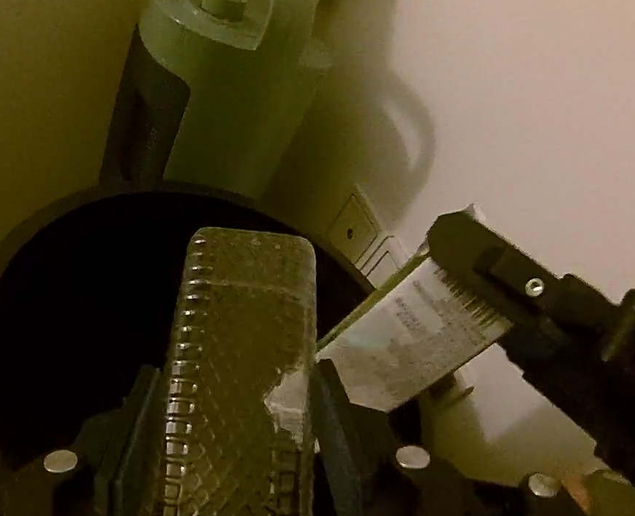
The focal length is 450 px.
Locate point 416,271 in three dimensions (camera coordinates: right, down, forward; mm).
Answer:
(34, 4, 151)

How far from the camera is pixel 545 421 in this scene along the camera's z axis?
0.312 m

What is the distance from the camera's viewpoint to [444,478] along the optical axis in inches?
2.95

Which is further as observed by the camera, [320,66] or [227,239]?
[320,66]

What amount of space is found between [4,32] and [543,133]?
56.8cm

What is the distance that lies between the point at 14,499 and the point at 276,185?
616 mm

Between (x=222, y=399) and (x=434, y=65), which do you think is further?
(x=434, y=65)

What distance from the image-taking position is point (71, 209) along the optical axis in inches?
9.21

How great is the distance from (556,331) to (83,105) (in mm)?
576

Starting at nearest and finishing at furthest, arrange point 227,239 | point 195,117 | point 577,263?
1. point 227,239
2. point 577,263
3. point 195,117

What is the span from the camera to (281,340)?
0.397 feet

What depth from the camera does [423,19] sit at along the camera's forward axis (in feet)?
1.441

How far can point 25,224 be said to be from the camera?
0.213 meters

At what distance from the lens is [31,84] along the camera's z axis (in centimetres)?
44.7

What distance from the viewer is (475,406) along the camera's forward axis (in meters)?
0.367

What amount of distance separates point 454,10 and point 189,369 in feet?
1.466

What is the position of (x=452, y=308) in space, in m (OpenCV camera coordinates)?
(0.048, 0.017, 0.152)

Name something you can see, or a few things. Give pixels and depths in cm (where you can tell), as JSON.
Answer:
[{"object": "clear ribbed plastic tray", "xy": [230, 420]}, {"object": "grey-green canister", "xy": [222, 83], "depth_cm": 34.6}, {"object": "white cabinet", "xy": [10, 17], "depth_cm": 37.0}, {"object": "printed carton", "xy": [404, 339], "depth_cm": 16.4}]
